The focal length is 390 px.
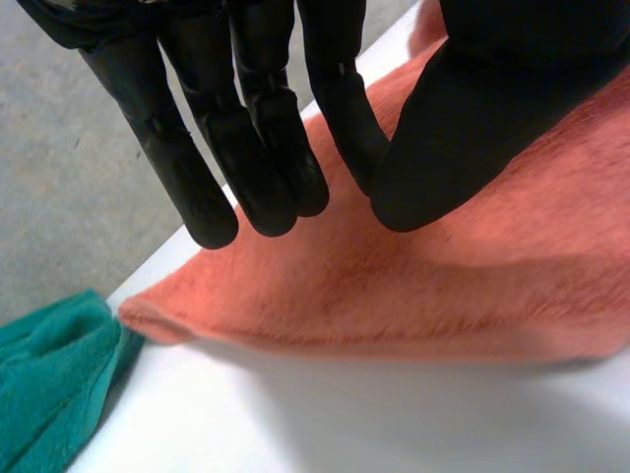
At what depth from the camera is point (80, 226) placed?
17.97 inches

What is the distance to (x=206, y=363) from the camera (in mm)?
203

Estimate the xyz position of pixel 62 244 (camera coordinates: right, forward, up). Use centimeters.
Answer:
(-29.7, 45.0, -0.6)

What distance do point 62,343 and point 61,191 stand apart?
19.4 centimetres

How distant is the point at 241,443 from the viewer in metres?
0.14

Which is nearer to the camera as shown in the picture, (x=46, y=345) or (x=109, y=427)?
(x=109, y=427)

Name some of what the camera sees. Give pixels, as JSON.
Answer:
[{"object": "towel", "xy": [443, 296]}]

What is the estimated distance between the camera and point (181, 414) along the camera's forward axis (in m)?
0.18

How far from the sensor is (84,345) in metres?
0.26

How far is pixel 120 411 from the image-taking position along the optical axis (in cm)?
22.0

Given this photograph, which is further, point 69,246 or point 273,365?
point 69,246

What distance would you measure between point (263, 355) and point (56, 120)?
0.41 m

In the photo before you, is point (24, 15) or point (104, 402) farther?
point (24, 15)

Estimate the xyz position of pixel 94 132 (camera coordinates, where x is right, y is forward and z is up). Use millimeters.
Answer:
(-261, 452, 126)

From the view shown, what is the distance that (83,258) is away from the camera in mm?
462

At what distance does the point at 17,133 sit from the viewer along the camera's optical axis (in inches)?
16.38

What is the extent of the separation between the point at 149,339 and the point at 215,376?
0.342 feet

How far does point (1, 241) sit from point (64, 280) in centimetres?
7.4
